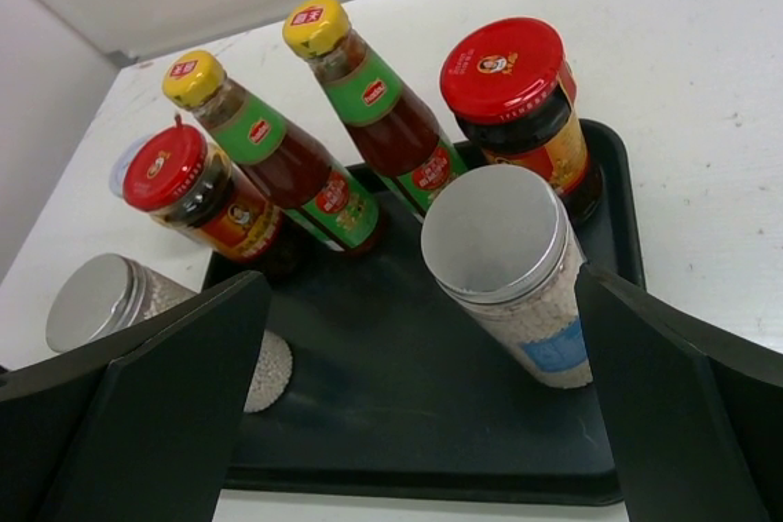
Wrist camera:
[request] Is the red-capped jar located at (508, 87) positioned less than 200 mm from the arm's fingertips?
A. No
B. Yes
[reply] B.
